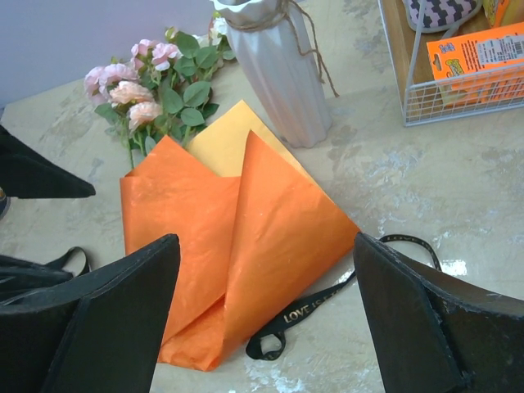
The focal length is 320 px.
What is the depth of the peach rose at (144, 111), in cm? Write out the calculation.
Physical size ≈ 5.7 cm
Edges: (129, 123), (156, 103)
Apparent size = √((156 − 129)² + (123 − 103)²) = 34 px
Distance = focal length × physical size ÷ apparent size = 320 × 5.7 ÷ 34 = 53.6 cm
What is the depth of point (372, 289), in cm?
12.1
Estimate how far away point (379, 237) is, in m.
0.399
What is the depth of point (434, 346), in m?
0.076
